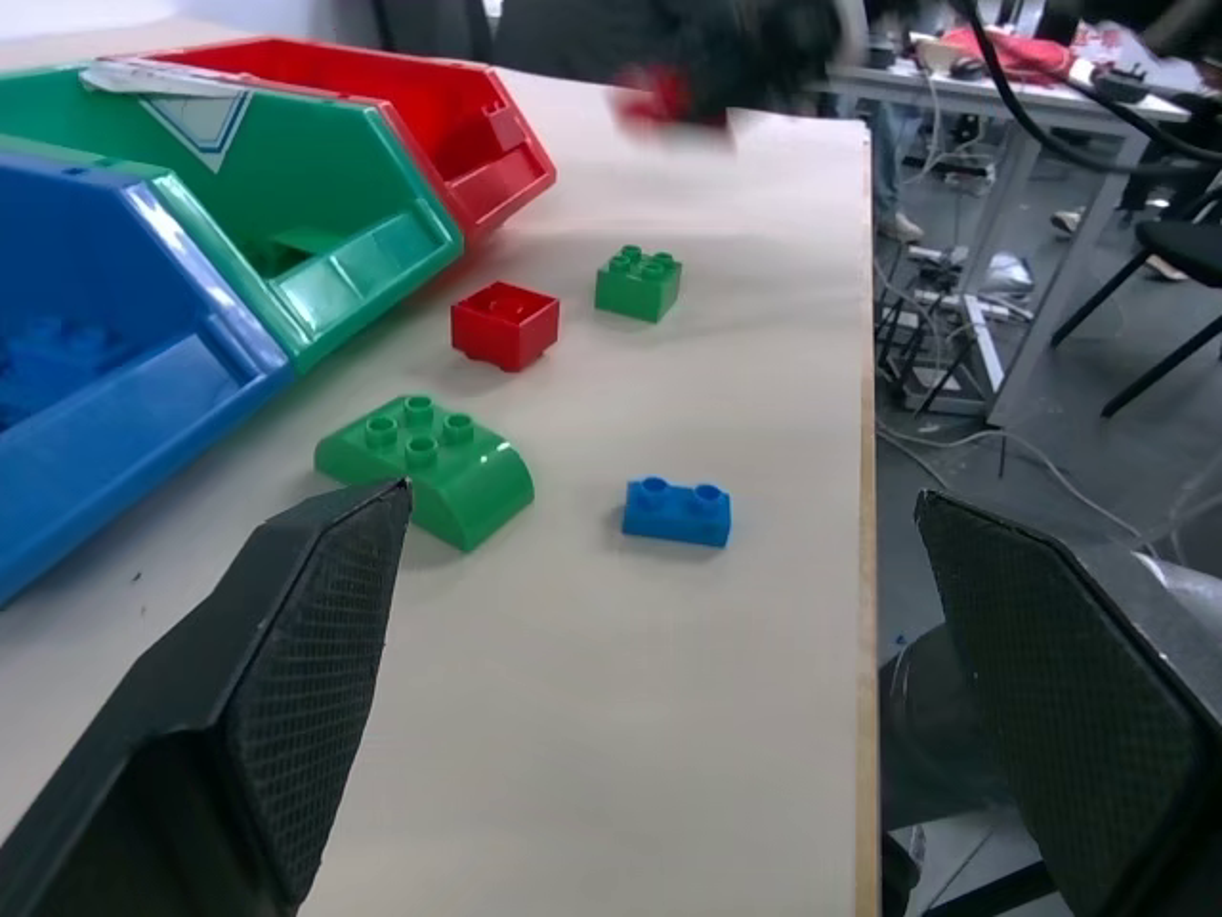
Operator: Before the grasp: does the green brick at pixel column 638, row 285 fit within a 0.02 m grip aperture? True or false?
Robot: False
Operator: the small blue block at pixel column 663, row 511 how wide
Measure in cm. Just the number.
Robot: 1.6
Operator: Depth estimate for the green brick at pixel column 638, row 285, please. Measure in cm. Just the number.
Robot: 34.1
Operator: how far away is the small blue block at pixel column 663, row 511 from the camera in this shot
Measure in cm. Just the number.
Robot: 22.4
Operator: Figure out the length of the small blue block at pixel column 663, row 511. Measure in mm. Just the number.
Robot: 30
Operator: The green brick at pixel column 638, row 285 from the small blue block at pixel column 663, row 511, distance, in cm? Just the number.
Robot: 15.1
